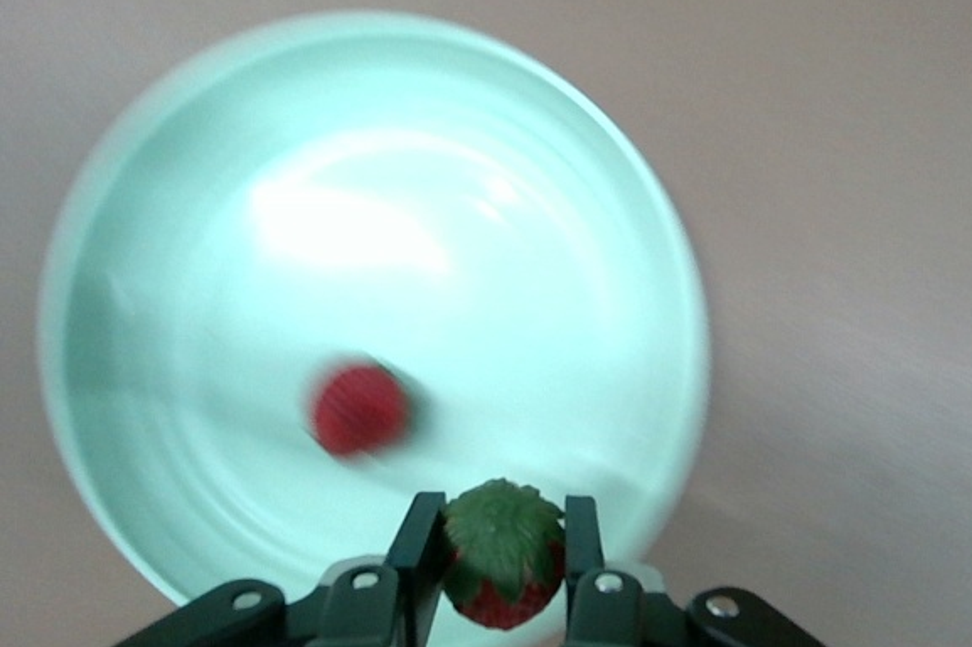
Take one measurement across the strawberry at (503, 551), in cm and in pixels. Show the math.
Physical size ≈ 3.2 cm
Opposite edges: (502, 479), (505, 629)
Size in pixels = √((505 - 502)² + (629 - 479)²) = 150 px
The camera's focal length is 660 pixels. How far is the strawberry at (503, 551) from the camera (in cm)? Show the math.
Depth = focal length · physical size / size in pixels = 660 · 3.2 / 150 = 14.1 cm
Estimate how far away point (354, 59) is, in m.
0.201
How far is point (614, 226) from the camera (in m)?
0.212
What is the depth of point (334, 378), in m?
0.203
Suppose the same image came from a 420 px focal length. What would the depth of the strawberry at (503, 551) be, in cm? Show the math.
Depth = focal length · physical size / size in pixels = 420 · 3.2 / 150 = 9.0 cm
